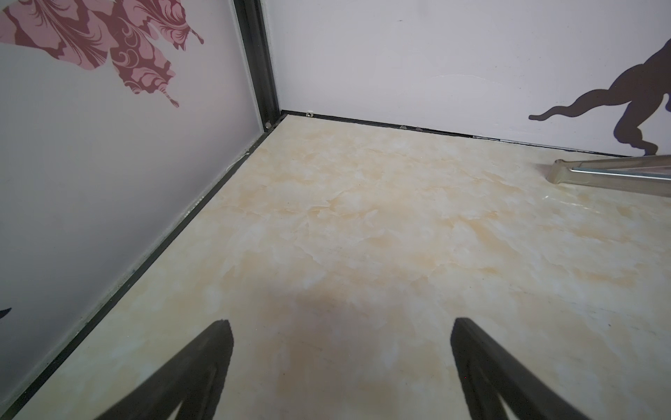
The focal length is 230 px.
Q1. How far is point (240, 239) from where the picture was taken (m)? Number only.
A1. 0.245

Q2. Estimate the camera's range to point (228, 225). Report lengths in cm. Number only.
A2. 25.7

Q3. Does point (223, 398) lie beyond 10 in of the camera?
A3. No.

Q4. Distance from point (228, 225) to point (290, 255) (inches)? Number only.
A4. 3.3

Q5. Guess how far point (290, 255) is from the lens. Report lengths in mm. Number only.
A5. 230

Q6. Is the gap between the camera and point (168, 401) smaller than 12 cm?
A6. Yes.

